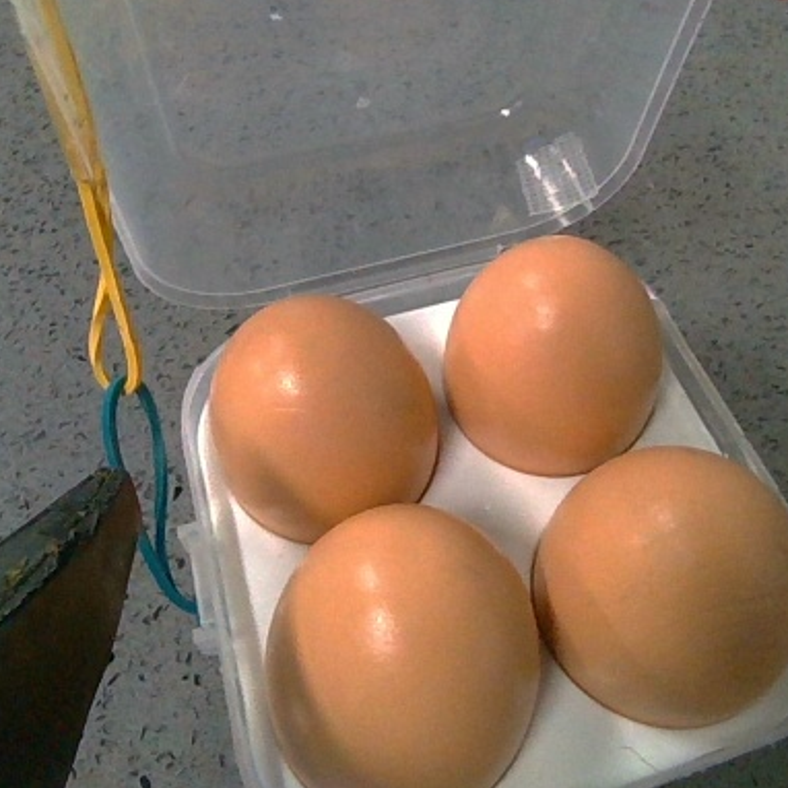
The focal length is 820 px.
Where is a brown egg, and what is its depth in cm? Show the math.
Location: (671, 580)
Edge pixels: (672, 446), (672, 731)
Size in the image = 731 - 446 = 285 px
Actual size ~ 4.2 cm
Depth = focal length * actual size / size in the image = 820 * 4.2 / 285 = 12.1 cm
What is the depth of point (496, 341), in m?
0.149
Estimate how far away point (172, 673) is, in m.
0.166
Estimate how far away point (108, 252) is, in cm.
13.1
